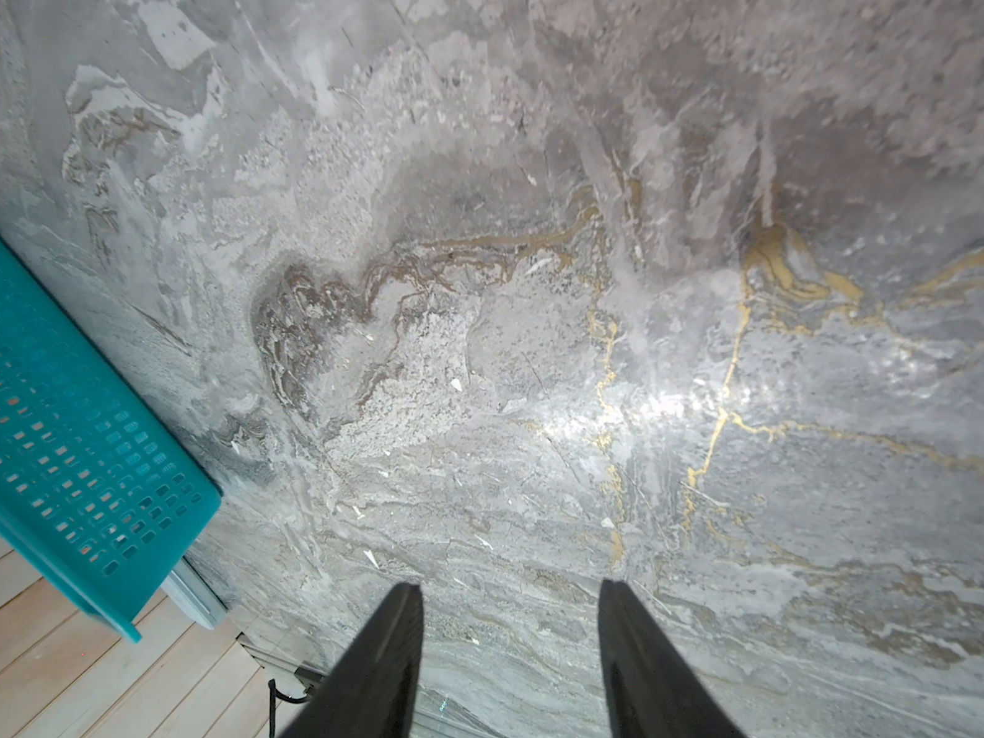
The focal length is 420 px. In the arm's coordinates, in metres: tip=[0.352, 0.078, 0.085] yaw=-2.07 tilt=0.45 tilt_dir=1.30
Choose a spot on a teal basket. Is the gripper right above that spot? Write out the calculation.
Teal basket: pixel (64, 463)
Where the gripper would land: (609, 412)
Offset right in the image ≈ -0.368 m
Offset up in the image ≈ -0.120 m
Image right, in the arm's axes = (cos(yaw), sin(yaw)) = (cos(-2.07), sin(-2.07)) = (-0.479, -0.878)
Image up, in the arm's axes = (-sin(yaw), cos(yaw)) = (0.878, -0.479)
Move = offset right × image right + offset up × image up = -0.368 × (-0.479, -0.878) + (-0.120) × (0.878, -0.479) = (0.071, 0.381) m
Goal = tip + move = (0.352, 0.078) + (0.071, 0.381) = (0.423, 0.459) m
Distance to move = √(0.071² + 0.381²) = 0.388 m
Lined up (within 0.02 m)? 0.388 ≥ 0.02, so no
